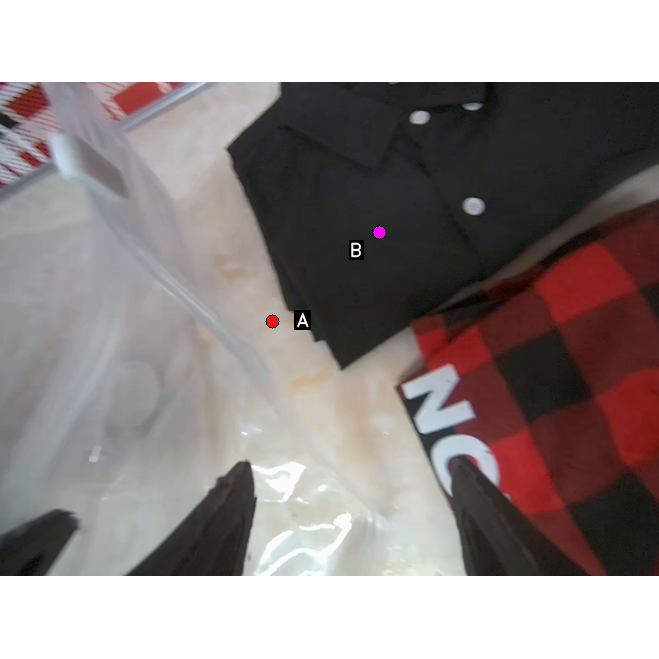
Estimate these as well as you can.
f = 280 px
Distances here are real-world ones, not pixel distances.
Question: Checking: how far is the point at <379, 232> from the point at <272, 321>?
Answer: ~112 mm

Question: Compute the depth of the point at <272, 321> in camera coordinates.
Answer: ~242 mm

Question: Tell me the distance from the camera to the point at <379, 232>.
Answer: ~197 mm

